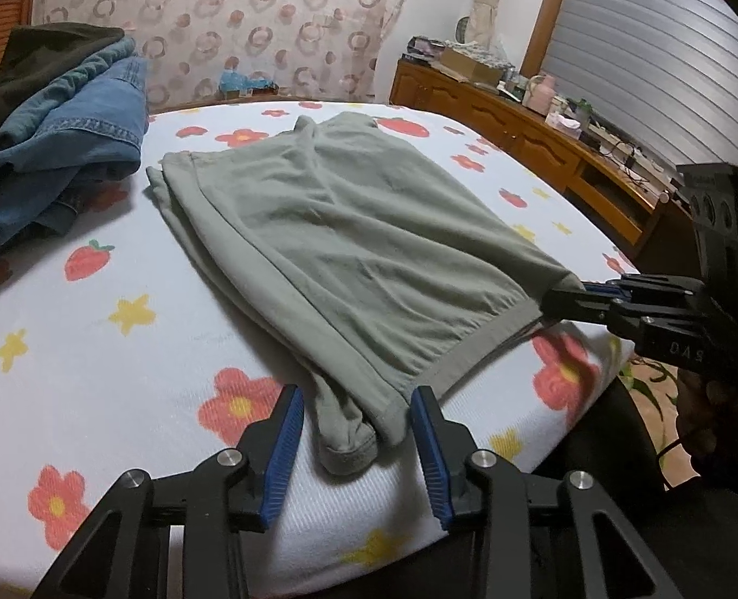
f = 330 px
In this picture, how far from the camera is the spot at <123, 331>? (in cm) Roughly is fine. 12
what depth is the spot at <526, 380> at
(in cm) Roughly is fine. 16
Distance from camera to the spot at <197, 183> minus distance to the spot at <367, 469>: what is it? (in cm) Roughly is fine. 9
How far does the camera sit from the spot at <547, 316>? (in cm) Roughly is fine. 18
For this image, determine the depth of the spot at <337, 282>. (in cm) Roughly is fine. 16
distance camera the spot at <341, 578>
(in cm) Roughly is fine. 9
Measure how far the spot at <123, 331> and the spot at <197, 183> are from each other. (in cm) Roughly is fine. 12
